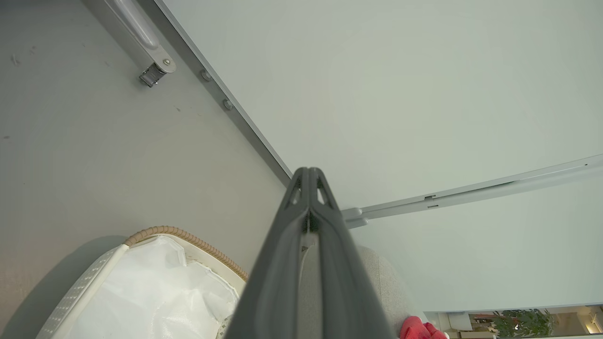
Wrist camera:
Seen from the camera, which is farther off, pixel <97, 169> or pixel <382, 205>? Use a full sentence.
Between pixel <97, 169> and pixel <382, 205>, the more distant from the lens is pixel <382, 205>.

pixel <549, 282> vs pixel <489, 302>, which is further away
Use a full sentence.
Out of pixel <549, 282> and pixel <489, 302>, the one further from the camera is pixel <489, 302>.

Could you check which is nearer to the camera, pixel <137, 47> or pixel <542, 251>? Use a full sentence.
Out of pixel <137, 47> and pixel <542, 251>, closest to the camera is pixel <137, 47>.

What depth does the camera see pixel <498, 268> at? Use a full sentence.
By my estimate, pixel <498, 268> is 994 mm from the camera.

